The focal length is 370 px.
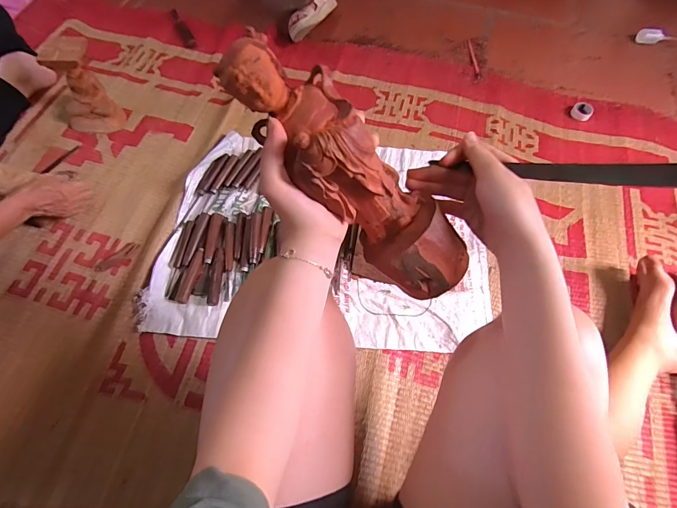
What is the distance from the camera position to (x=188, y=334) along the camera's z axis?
69.1 centimetres

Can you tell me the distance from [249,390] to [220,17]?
3.687 ft

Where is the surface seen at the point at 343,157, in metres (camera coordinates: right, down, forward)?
(0.004, -0.074, 0.278)

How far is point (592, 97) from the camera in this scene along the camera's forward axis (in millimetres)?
962

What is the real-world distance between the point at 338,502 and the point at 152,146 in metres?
0.846

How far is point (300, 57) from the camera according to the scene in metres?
0.990

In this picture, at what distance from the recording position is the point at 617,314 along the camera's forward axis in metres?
0.714

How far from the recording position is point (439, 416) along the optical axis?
388 mm

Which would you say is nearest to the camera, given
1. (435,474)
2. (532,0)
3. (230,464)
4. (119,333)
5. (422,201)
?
(230,464)

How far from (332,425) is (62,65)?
0.878 meters

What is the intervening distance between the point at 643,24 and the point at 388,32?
0.754 metres

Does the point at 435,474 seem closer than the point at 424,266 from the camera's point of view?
No

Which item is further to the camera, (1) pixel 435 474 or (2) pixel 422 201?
(1) pixel 435 474

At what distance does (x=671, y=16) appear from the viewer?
1.087 m

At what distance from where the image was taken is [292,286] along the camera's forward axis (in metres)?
0.315

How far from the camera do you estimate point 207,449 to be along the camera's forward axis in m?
0.290

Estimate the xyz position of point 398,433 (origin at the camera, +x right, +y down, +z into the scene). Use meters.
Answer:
(0.104, 0.309, 0.629)

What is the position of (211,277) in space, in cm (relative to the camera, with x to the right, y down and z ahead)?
(-25.3, 4.6, 72.8)

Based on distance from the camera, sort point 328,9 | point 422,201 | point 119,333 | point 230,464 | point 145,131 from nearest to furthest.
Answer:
1. point 230,464
2. point 422,201
3. point 119,333
4. point 145,131
5. point 328,9

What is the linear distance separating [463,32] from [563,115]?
38.6 centimetres

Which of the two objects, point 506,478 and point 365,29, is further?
point 365,29

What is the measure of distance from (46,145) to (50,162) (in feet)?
0.274

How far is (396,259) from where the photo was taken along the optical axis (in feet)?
1.054
